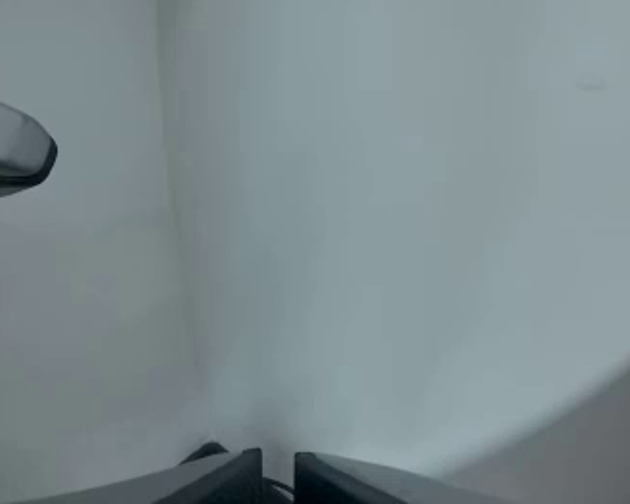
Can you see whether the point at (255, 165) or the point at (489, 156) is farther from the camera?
the point at (255, 165)

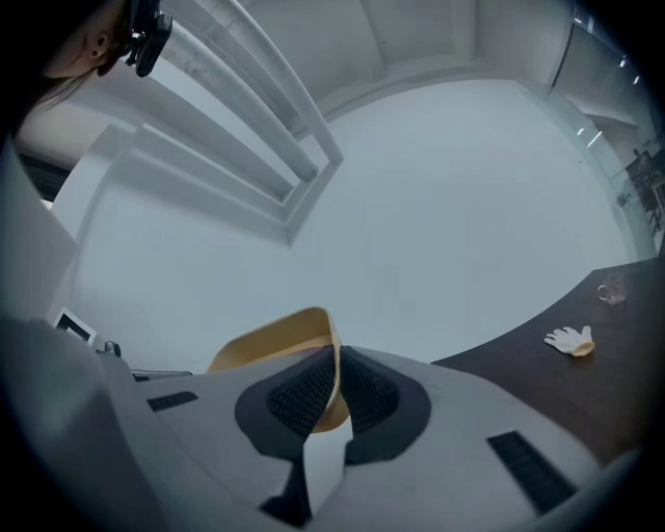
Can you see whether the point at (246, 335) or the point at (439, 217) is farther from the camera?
the point at (439, 217)

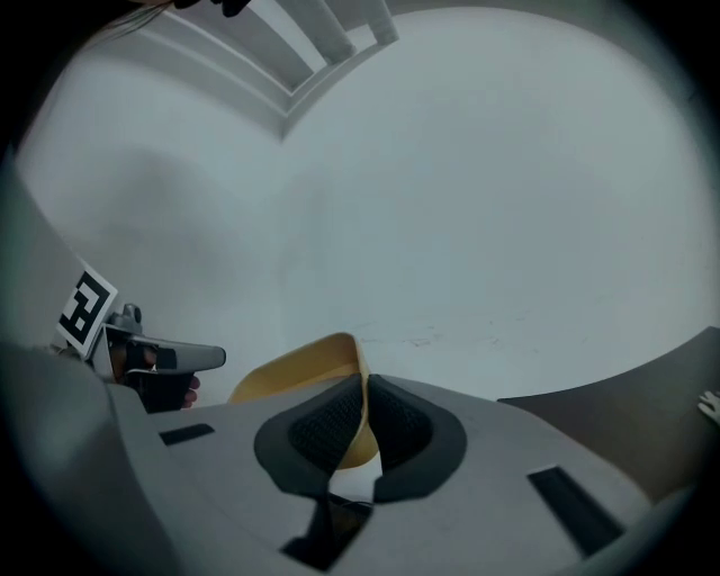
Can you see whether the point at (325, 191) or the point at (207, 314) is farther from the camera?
the point at (325, 191)

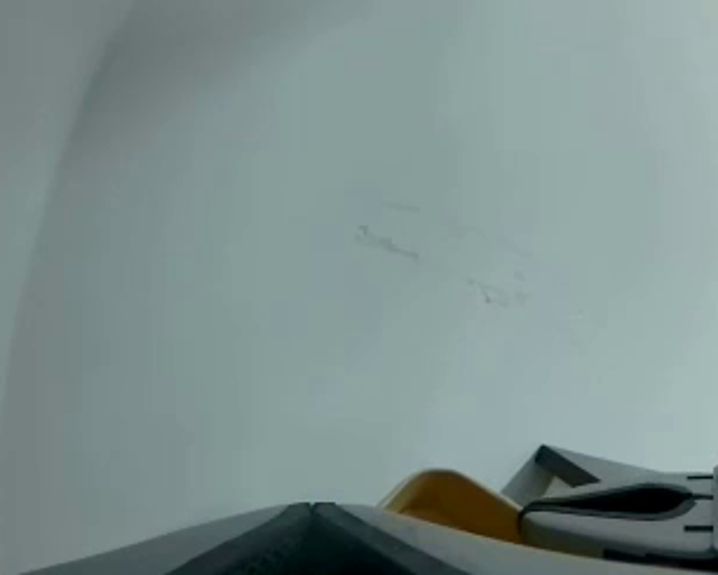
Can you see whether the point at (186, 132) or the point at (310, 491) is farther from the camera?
the point at (310, 491)

